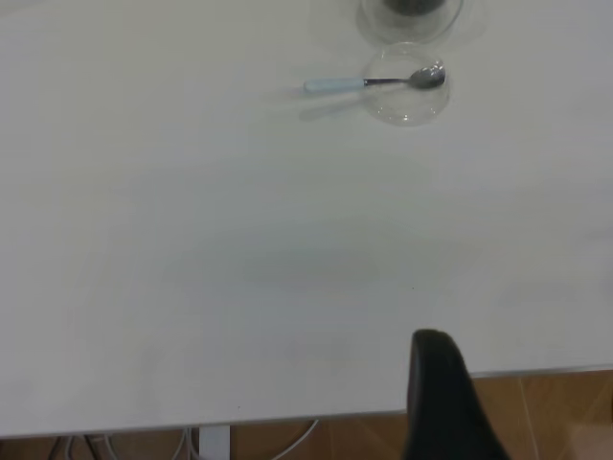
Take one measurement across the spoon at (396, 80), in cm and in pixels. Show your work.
True size ≈ 13.4 cm
Opposite edges: (308, 93), (445, 73)
Apparent size = √((445 − 308)² + (93 − 73)²) = 138 px
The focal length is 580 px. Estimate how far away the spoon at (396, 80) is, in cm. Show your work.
Distance from the camera = focal length × true size ÷ apparent size = 580 × 13.4 ÷ 138 = 56.3 cm
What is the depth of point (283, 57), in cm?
59.2
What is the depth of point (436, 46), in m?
0.594
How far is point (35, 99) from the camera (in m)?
0.574
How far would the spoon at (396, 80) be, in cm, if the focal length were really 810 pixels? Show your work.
Distance from the camera = focal length × true size ÷ apparent size = 810 × 13.4 ÷ 138 = 78.7 cm
